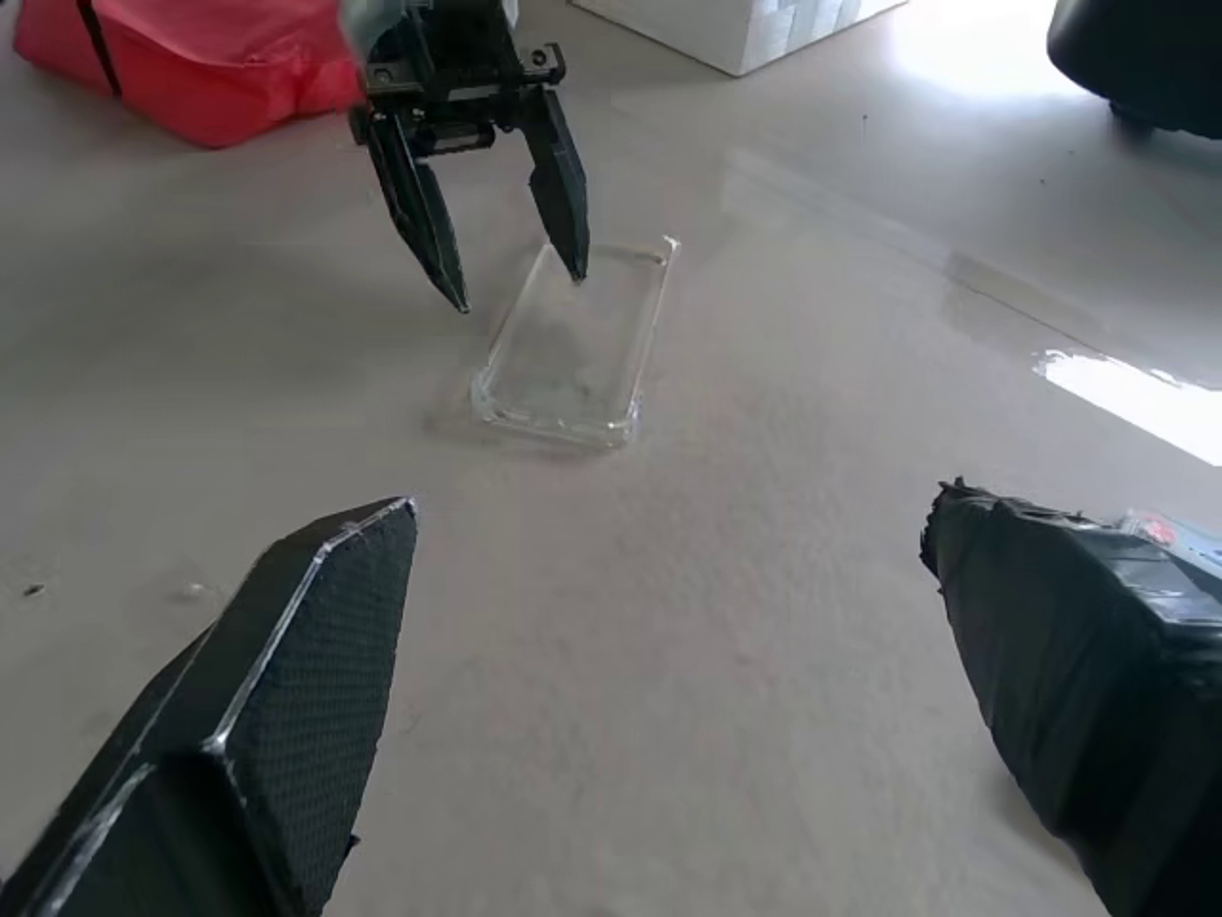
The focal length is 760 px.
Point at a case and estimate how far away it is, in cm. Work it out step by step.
Position in the image: (568, 344)
Opposite edges: (506, 314), (649, 349)
Size in the image = √((649 − 506)² + (349 − 314)²) = 147 px
Physical size ≈ 6.0 cm
Depth = focal length × physical size ÷ size in the image = 760 × 6.0 ÷ 147 = 31.0 cm
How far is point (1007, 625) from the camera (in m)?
0.081
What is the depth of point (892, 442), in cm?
26.5
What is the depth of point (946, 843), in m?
0.182
